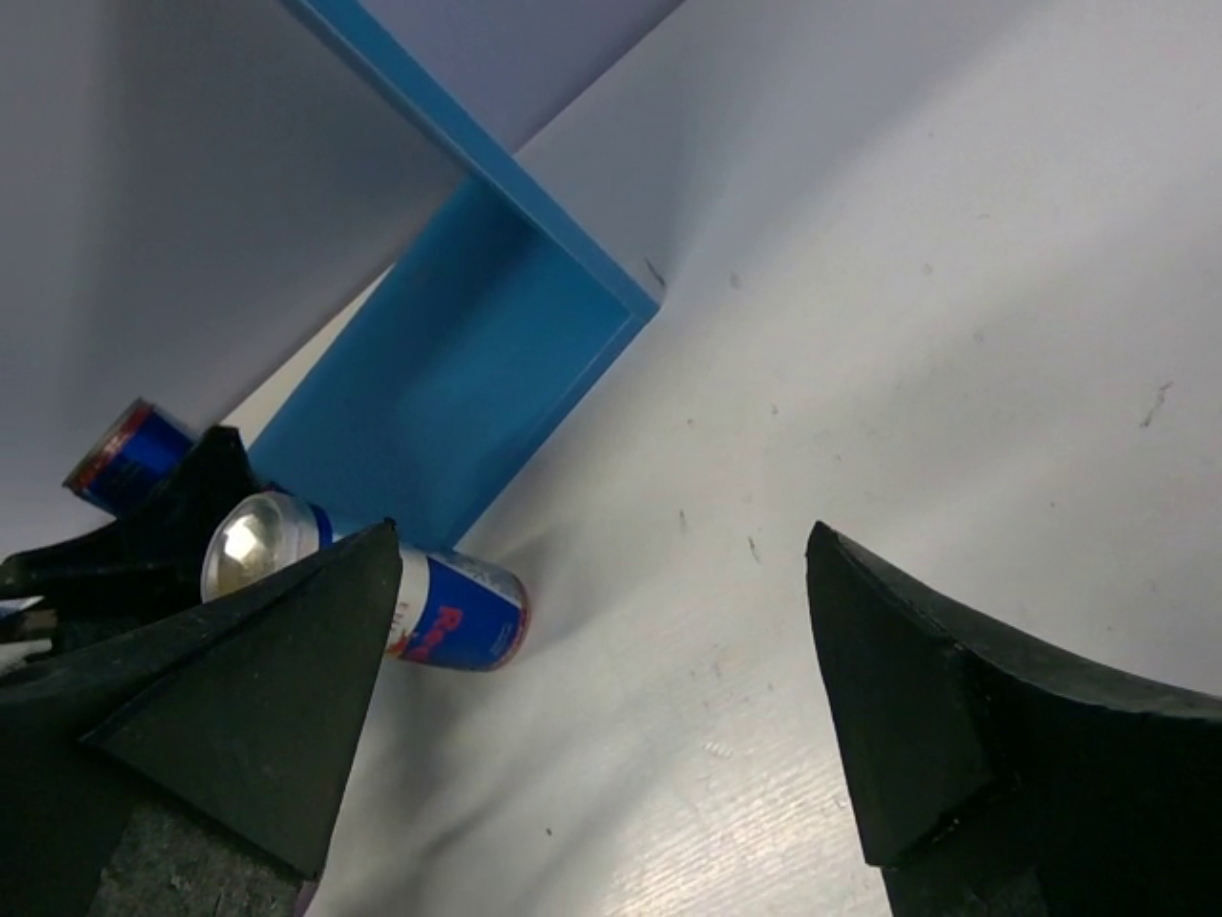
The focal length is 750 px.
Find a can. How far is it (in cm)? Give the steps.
Position in the image: (146, 444)
Edges: (92, 502), (169, 417)
Span in the image = sqrt((169 - 92)**2 + (502 - 417)**2) = 115 px
True span ~ 4.8 cm
Distance from the camera = focal length * true span / span in the image = 750 * 4.8 / 115 = 31.3 cm
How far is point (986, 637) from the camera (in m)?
0.089
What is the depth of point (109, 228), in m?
0.442
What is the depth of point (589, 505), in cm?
36.3
